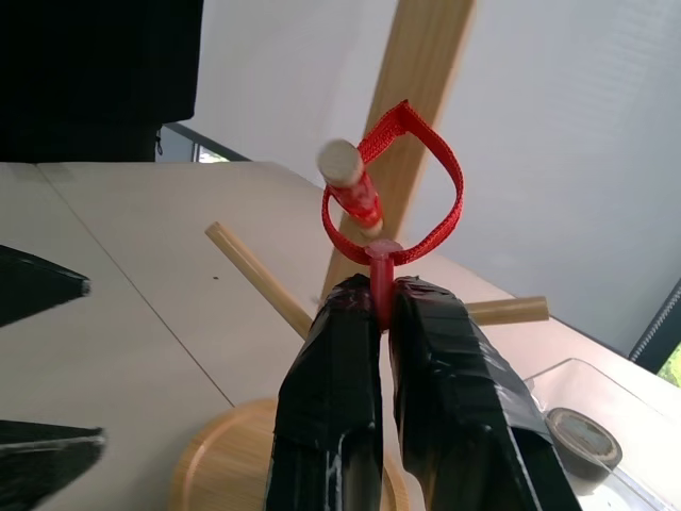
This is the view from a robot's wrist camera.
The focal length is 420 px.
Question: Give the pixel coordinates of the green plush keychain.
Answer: I'd need a view that shows the green plush keychain, and this one doesn't.

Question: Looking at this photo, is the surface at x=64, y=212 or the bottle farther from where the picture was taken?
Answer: I'd need a view that shows the bottle, and this one doesn't.

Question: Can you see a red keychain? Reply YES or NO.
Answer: YES

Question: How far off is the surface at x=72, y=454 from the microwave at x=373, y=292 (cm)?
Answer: I can't find the microwave in this picture.

